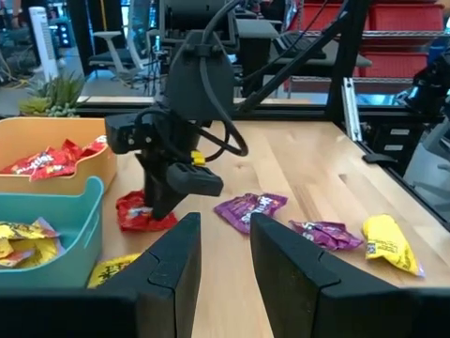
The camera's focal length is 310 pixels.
If the camera image were mistakenly flipped horizontally, would the yellow candy packet at [387, 245] appear to the left or right of the gripper? Return JSON.
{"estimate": "left"}
If the arm picks up the yellow candy packet at [387, 245] and sets it down on the purple crinkly candy packet at [235, 210], is its sideways motion in the image leftward? Return JSON.
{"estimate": "yes"}
